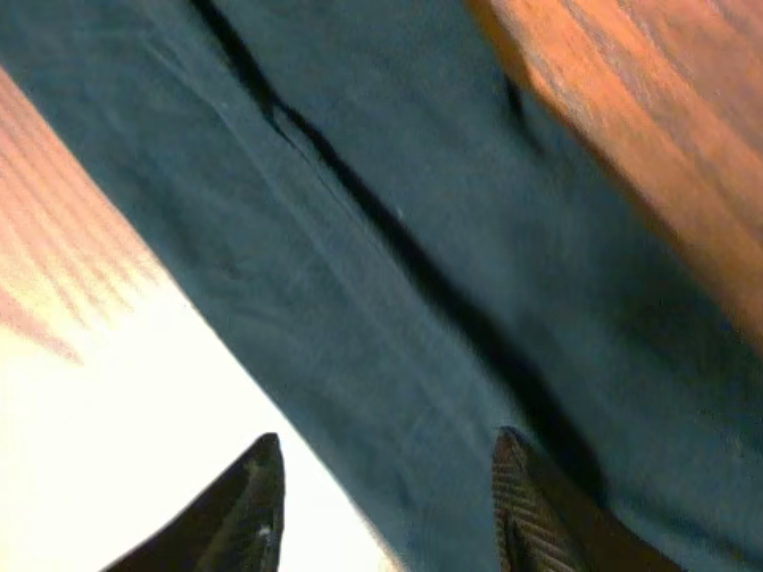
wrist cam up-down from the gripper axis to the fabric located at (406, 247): Up 1 cm
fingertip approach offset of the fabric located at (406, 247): 10 cm
